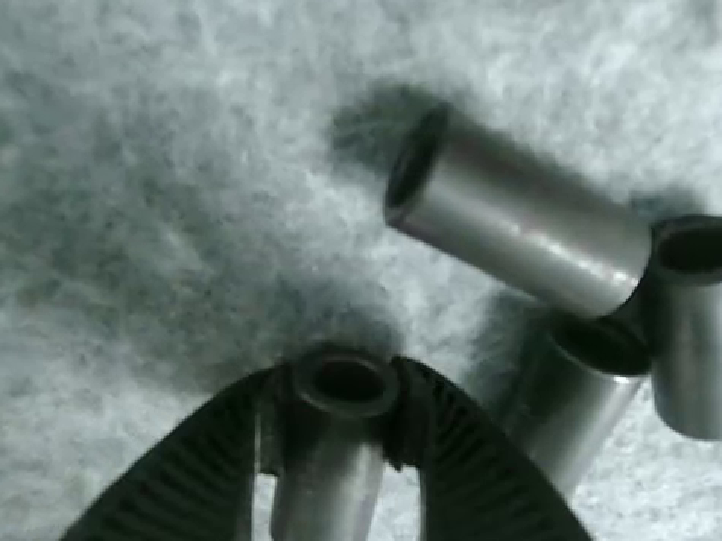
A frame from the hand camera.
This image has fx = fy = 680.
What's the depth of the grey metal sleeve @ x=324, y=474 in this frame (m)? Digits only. 0.108
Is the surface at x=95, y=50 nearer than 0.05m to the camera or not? no
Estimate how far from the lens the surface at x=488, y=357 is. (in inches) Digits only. 4.8
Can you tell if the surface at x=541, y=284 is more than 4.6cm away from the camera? yes
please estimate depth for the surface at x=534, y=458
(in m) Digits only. 0.116
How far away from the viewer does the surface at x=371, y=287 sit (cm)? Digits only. 11.3
